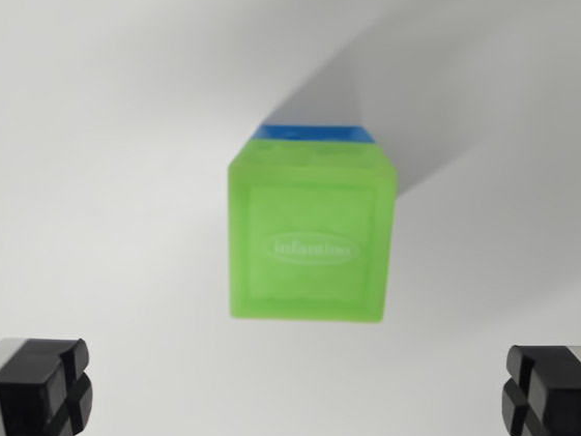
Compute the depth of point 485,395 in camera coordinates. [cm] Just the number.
30.5
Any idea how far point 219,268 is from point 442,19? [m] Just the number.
0.168
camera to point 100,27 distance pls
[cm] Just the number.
25.1
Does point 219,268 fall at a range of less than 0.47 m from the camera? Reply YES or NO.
YES
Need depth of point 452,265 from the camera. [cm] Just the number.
28.1
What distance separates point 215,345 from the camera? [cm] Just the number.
30.1
